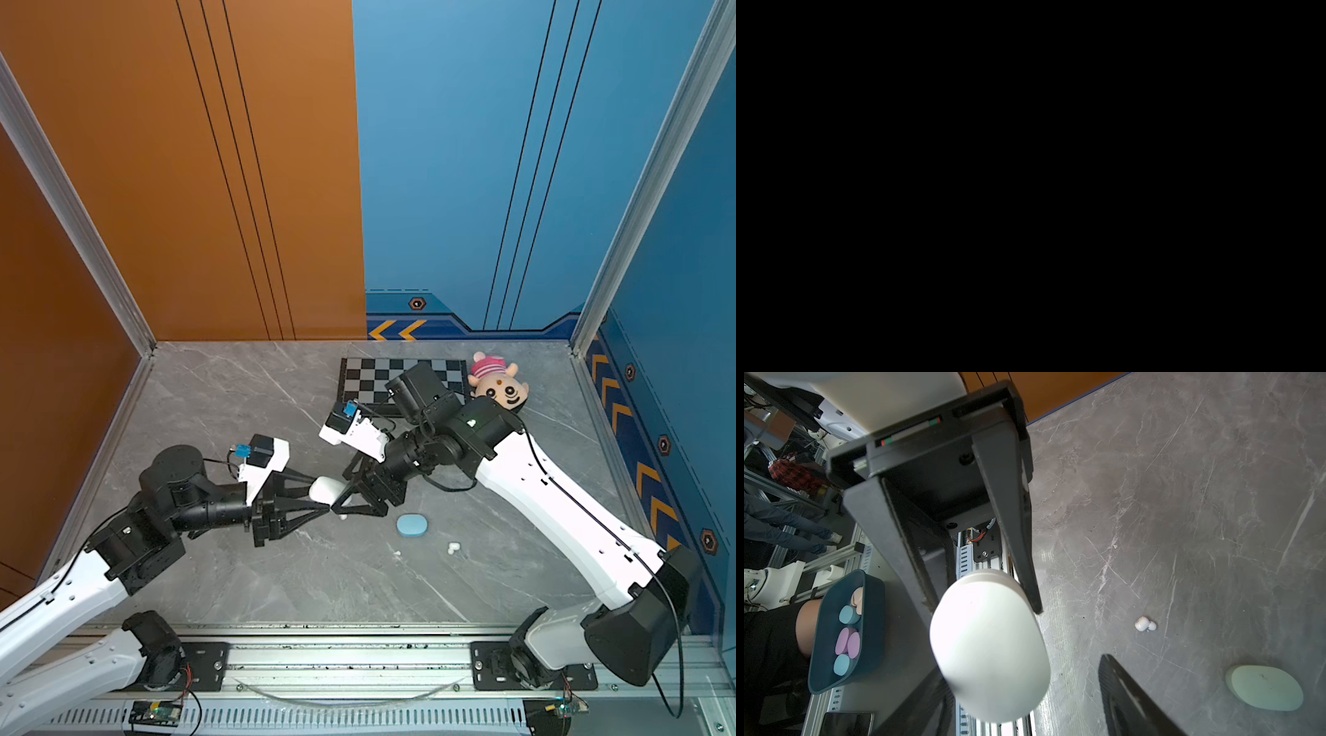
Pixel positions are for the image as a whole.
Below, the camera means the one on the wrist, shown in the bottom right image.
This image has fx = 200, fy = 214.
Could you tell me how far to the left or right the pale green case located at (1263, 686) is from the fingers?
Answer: Right: 0.266 metres.
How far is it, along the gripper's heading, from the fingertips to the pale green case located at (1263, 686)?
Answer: 0.075 metres.
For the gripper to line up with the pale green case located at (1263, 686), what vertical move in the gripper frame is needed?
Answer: Down: 0.146 metres.
